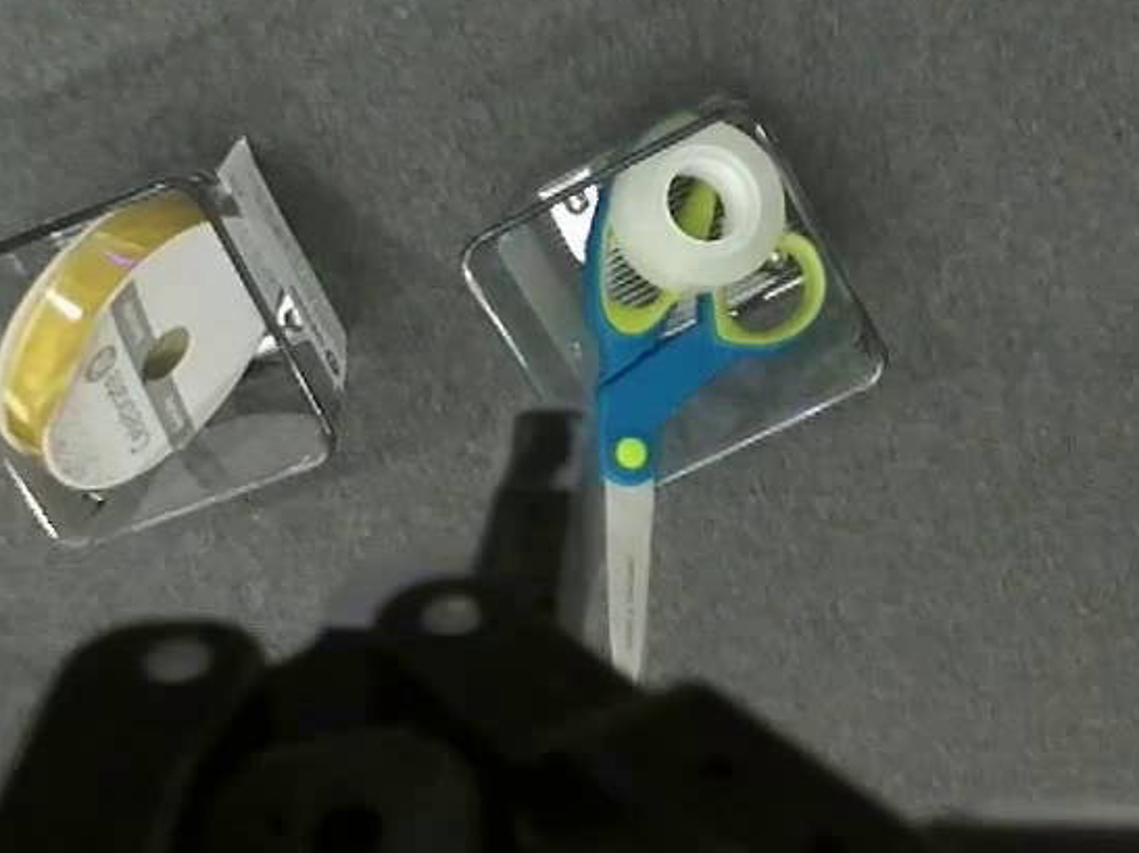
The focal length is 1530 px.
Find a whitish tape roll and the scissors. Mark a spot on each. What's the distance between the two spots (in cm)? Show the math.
Whitish tape roll: at (691, 263), depth: about 47.5 cm
Scissors: at (662, 361), depth: about 47.9 cm
Offset across the image: about 3.2 cm
Depth offset = 47.9 - 47.5 = 0.4 cm
Total distance = sqrt(offset across the image^2 + depth offset^2) = sqrt(3.2^2 + 0.4^2) = 3.2 cm
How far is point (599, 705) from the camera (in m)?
0.100
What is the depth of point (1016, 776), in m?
0.635
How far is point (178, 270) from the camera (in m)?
0.467
